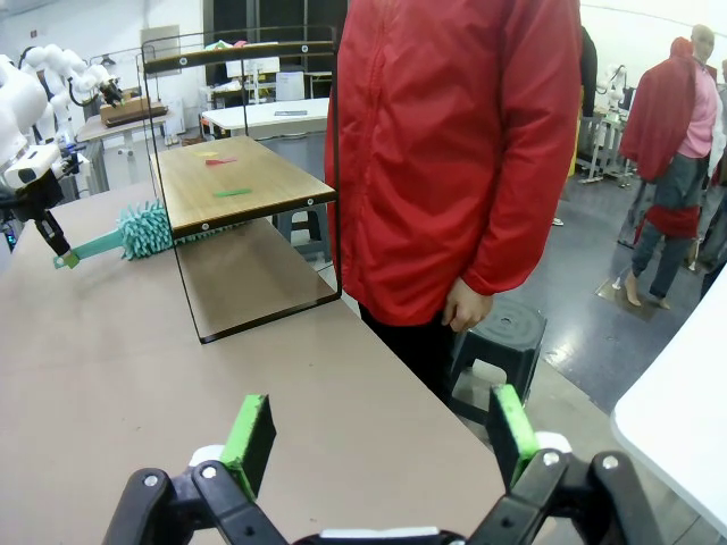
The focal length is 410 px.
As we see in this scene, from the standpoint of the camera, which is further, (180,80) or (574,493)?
(180,80)

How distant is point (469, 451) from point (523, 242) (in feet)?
0.91

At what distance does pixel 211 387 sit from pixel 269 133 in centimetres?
153.9

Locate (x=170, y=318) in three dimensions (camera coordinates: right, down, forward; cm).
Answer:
(-27.6, 4.8, 53.5)

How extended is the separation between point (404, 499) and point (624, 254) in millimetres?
2976

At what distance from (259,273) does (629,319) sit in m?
2.13

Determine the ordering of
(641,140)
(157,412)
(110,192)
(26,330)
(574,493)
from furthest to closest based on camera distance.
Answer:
(641,140)
(110,192)
(26,330)
(157,412)
(574,493)

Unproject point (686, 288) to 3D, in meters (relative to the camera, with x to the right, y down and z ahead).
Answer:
(2.239, 0.030, 2.216)

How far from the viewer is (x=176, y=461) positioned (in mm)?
348

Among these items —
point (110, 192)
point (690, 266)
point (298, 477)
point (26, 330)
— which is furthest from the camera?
point (690, 266)

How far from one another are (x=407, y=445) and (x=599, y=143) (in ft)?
15.99

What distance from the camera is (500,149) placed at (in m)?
0.51

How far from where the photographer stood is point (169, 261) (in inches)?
26.29

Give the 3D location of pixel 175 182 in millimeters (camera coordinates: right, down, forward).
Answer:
(-279, -151, 543)

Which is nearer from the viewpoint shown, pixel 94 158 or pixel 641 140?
pixel 641 140

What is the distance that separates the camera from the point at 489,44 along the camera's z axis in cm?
42.3

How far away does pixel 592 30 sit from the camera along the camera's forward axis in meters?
4.50

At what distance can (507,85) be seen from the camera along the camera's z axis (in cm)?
44.1

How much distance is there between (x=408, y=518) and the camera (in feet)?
1.03

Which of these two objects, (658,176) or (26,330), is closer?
(26,330)

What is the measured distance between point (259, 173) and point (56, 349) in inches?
15.68

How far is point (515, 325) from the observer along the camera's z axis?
4.179ft

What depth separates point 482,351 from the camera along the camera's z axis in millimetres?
1255
